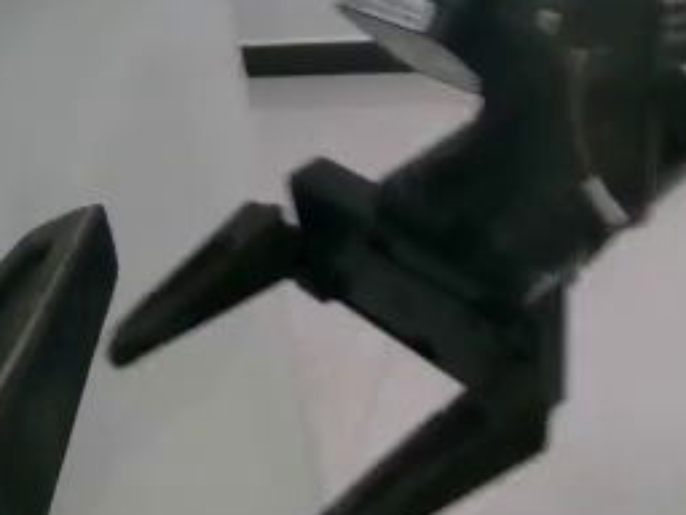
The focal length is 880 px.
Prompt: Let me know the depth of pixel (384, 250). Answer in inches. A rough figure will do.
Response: Estimated at 10 inches.

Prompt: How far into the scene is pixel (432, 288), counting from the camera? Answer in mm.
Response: It's 242 millimeters away.

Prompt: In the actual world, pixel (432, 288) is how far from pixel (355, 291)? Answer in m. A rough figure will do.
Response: Best guess: 0.03 meters.

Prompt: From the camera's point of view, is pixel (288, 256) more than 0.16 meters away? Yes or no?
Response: Yes

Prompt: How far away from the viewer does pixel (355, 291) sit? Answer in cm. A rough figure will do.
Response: The camera is 27 centimeters from pixel (355, 291).

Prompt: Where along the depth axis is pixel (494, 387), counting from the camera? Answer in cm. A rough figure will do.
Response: Pixel (494, 387) sits about 23 centimeters away.

